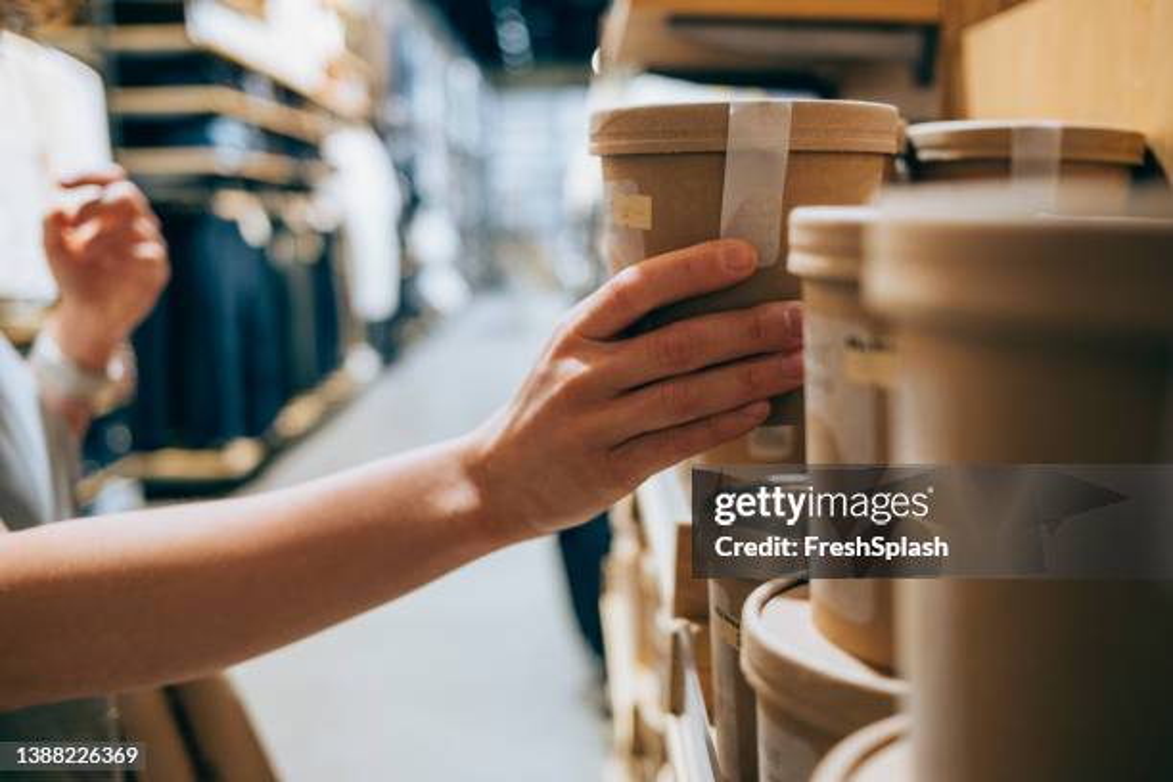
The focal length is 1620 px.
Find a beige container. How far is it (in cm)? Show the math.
Pixel: (842, 403)
Edge pixels: (830, 207), (865, 660)
Apparent span = √((865 − 830)² + (660 − 207)²) = 454 px
Real span ≈ 16.0 cm
Depth = focal length × real span ÷ apparent span = 1620 × 16.0 ÷ 454 = 57.1 cm
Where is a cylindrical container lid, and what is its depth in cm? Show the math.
Pixel: (713, 127)
Edge pixels: (591, 131), (897, 123)
Apparent span = √((897 − 591)² + (131 − 123)²) = 306 px
Real span ≈ 13.0 cm
Depth = focal length × real span ÷ apparent span = 1620 × 13.0 ÷ 306 = 68.8 cm
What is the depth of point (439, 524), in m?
0.714
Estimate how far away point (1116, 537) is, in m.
0.431
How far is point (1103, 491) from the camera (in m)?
0.423
